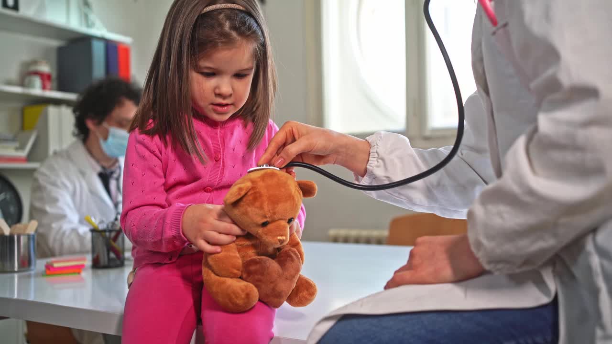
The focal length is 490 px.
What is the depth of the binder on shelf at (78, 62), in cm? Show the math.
Opposite edges: (79, 37), (79, 93)
Real size ≈ 33.9 cm
Size in pixels = 93 - 37 = 56 px
Depth = focal length × real size / size in pixels = 490 × 33.9 / 56 = 296.6 cm
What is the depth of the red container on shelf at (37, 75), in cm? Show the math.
Opposite edges: (37, 59), (37, 89)
Real size ≈ 17.1 cm
Size in pixels = 89 - 59 = 30 px
Depth = focal length × real size / size in pixels = 490 × 17.1 / 30 = 279.3 cm
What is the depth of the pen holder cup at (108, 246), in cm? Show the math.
Opposite edges: (108, 228), (108, 268)
Real size ≈ 11.6 cm
Size in pixels = 268 - 228 = 40 px
Depth = focal length × real size / size in pixels = 490 × 11.6 / 40 = 142.1 cm
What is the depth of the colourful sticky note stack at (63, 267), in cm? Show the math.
Opposite edges: (44, 267), (86, 264)
Real size ≈ 11.5 cm
Size in pixels = √((86 - 44)² + (267 - 264)²) = 42 px
Depth = focal length × real size / size in pixels = 490 × 11.5 / 42 = 134.2 cm
